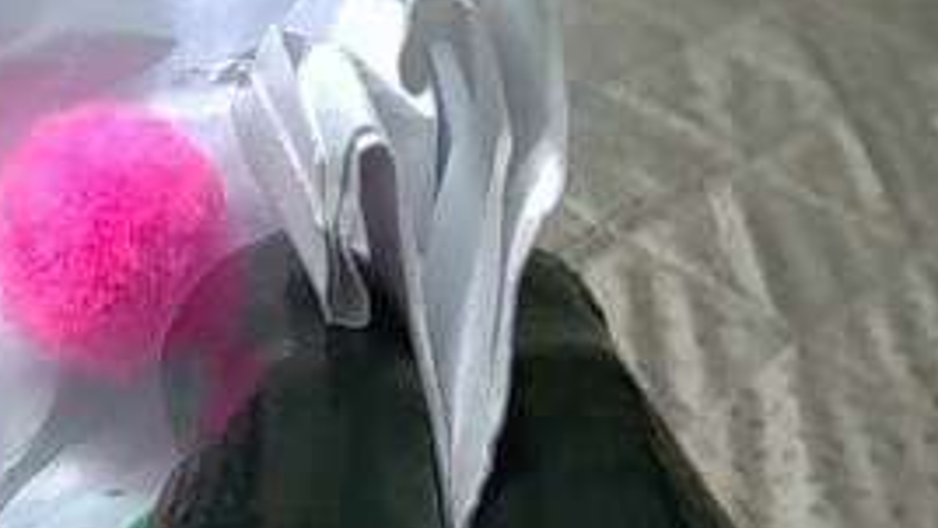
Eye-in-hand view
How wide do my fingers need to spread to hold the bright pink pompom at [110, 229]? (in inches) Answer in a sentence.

Side to side, the width of the bright pink pompom at [110, 229] is about 0.7 inches.

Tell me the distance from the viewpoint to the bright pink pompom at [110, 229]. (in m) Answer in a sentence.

Relative to the camera, the bright pink pompom at [110, 229] sits at a depth of 0.103 metres.

